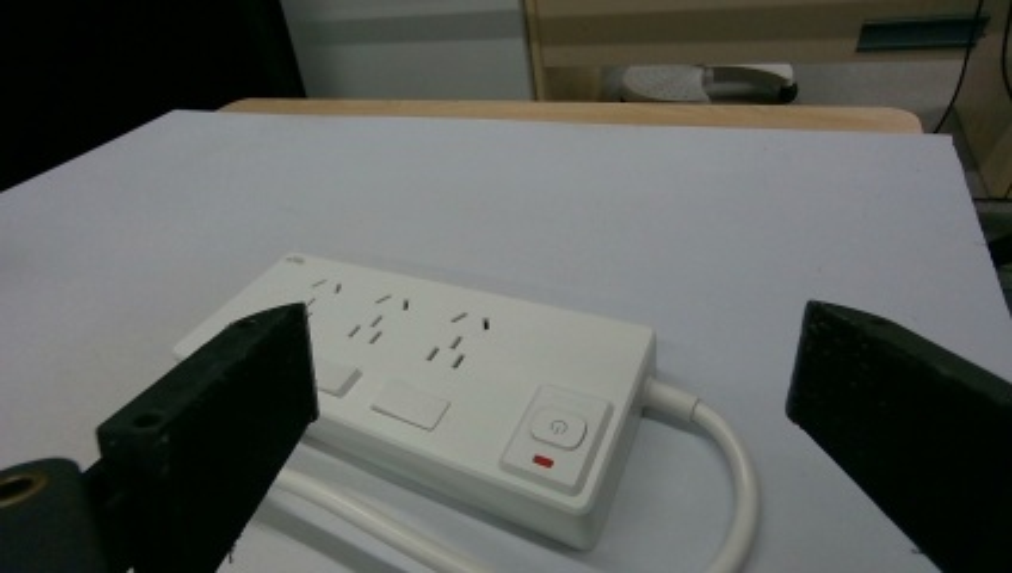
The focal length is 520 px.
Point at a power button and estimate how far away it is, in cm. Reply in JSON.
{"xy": [557, 423], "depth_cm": 17.9}
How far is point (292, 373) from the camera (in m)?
0.09
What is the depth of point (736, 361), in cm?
22.1
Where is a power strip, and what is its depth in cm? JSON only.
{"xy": [478, 385], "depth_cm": 20.1}
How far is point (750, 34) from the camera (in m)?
1.23
